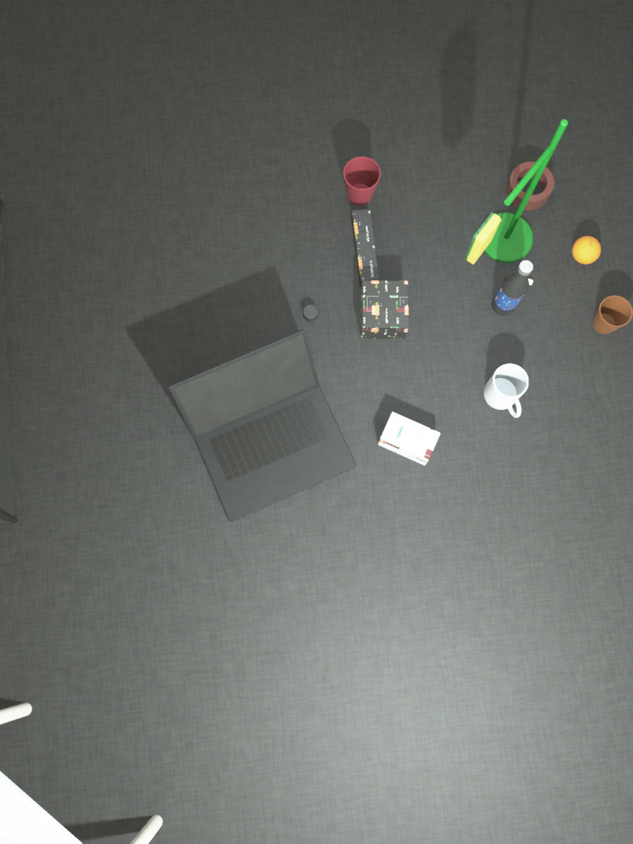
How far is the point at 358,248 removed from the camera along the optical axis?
6.811ft

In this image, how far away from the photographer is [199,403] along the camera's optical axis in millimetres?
1902

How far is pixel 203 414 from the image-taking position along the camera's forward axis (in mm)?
1935

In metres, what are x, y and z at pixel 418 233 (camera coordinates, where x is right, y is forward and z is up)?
(0.260, 2.128, 0.482)

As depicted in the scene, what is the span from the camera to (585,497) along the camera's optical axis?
1.971 m

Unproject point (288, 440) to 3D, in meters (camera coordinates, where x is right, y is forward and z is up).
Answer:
(-0.066, 1.986, -0.044)

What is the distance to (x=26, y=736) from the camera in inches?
72.48

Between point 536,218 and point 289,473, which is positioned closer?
point 289,473

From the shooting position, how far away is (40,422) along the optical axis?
2007 millimetres

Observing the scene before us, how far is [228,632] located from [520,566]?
2.263 ft

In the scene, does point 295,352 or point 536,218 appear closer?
point 295,352

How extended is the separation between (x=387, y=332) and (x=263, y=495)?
1.622 feet

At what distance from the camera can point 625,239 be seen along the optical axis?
2126mm

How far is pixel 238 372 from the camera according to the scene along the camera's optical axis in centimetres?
187.9

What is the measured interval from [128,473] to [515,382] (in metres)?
0.952

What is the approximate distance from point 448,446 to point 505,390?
0.199 metres
